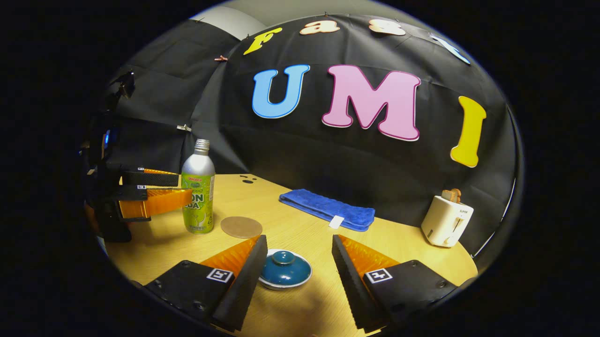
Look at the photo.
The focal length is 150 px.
the folded blue towel near (328, 210) farther than the round brown coaster near (241, 226) by ... 17.7 centimeters
the table near (262, 206) distance from lens ... 48.8 centimeters
point (303, 173) compared to point (278, 199), nearer ... point (278, 199)
point (248, 214) depth ... 40.6 centimeters
estimated depth of point (190, 131) ... 85.2 centimeters
more distant: point (211, 203) or point (292, 181) ... point (292, 181)
point (198, 80) distance from lens ... 78.1 centimeters
